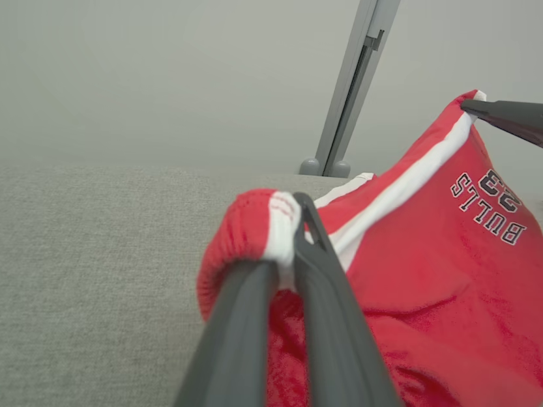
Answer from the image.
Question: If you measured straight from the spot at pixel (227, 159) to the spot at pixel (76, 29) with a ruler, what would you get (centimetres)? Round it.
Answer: 31

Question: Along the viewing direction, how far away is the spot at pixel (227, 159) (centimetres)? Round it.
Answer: 63

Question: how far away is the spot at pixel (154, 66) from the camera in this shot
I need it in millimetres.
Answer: 515

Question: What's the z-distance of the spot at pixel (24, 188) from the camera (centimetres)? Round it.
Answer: 26

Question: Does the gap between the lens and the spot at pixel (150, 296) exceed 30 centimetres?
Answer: No.

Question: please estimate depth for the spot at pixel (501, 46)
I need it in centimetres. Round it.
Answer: 56

